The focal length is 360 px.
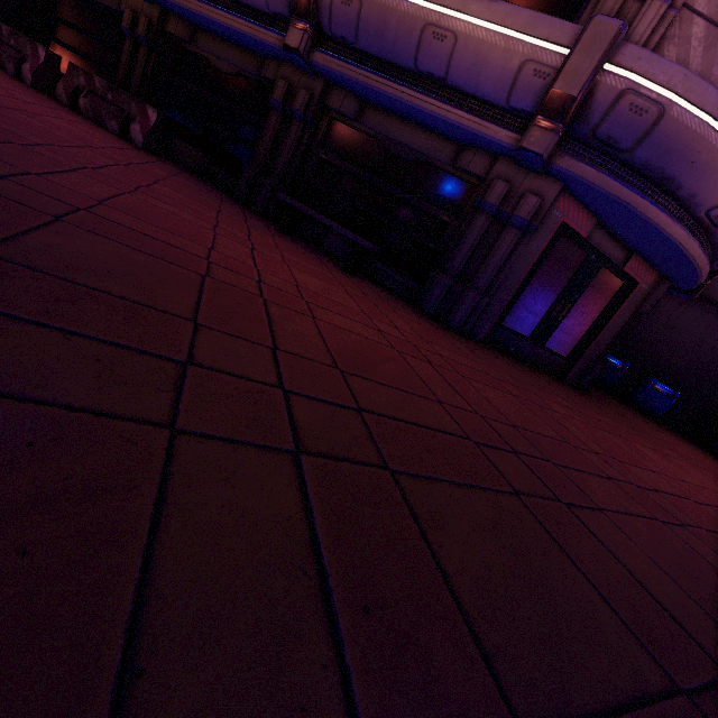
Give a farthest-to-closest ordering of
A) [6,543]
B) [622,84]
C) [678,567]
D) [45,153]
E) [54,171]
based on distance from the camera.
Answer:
[622,84]
[45,153]
[54,171]
[678,567]
[6,543]

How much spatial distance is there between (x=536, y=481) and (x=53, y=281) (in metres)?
2.81

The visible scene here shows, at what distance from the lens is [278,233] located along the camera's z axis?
264 inches

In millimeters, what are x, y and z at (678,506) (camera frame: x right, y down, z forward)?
(3087, 1427, 3473)

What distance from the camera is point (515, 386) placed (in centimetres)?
484

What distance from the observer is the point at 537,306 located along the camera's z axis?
24.0 ft

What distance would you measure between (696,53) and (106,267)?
27.2 feet

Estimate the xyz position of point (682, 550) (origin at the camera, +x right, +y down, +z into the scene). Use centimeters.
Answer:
(224, 132, 248)

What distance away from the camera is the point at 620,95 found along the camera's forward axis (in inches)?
191

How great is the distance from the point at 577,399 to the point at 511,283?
2526 millimetres

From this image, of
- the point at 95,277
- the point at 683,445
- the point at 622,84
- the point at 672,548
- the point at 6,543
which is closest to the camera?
the point at 6,543

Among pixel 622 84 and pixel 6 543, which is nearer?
pixel 6 543

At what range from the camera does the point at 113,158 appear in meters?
5.10

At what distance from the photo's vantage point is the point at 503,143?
5723mm

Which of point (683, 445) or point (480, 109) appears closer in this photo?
point (480, 109)

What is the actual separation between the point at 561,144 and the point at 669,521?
5.34 m

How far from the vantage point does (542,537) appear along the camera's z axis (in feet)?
5.60

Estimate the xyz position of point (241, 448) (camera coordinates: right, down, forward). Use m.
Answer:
(-0.41, 0.31, 1.25)

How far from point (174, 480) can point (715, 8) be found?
884 centimetres

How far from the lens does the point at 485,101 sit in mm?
5789

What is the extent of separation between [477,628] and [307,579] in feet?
1.80

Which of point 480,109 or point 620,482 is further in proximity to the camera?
point 480,109

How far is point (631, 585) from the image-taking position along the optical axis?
1725mm
